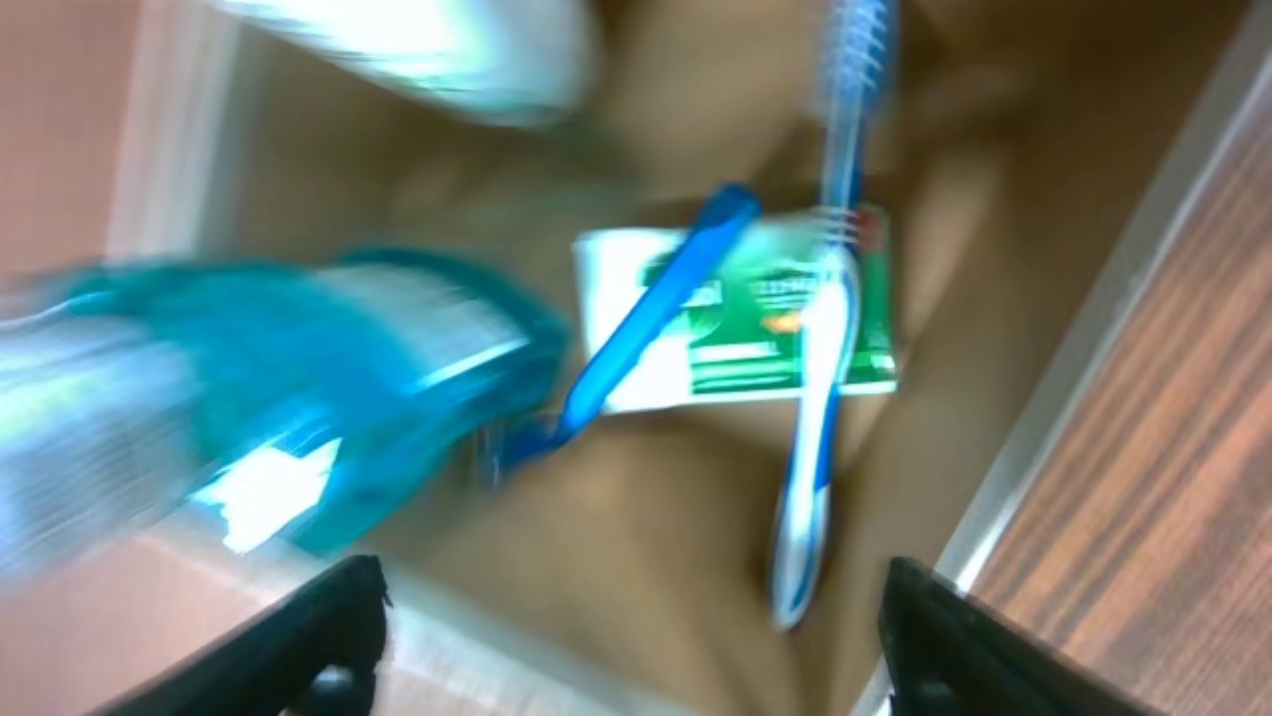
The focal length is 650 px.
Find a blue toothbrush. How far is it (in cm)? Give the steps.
Pixel: (859, 30)
Edge pixels: (803, 311), (860, 317)
Apparent size = √((860 − 803)² + (317 − 311)²) = 57 px
Actual size ≈ 1.6 cm
Depth = focal length × actual size / apparent size = 650 × 1.6 / 57 = 18.2 cm
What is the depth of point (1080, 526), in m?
0.215
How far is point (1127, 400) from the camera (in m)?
0.205
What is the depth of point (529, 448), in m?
0.235
